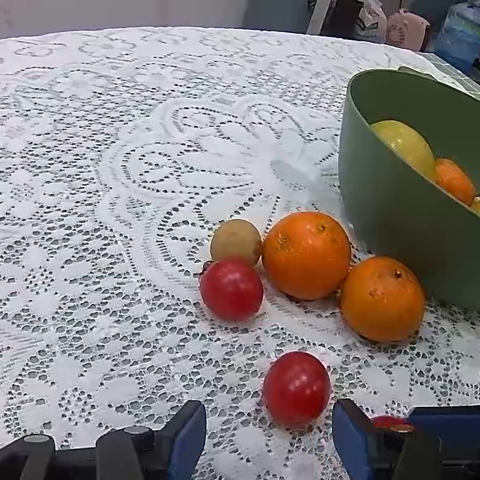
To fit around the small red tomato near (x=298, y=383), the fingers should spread 3cm.
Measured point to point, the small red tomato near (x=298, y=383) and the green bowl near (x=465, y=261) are 11cm apart.
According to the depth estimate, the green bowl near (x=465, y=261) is 21cm from the camera.
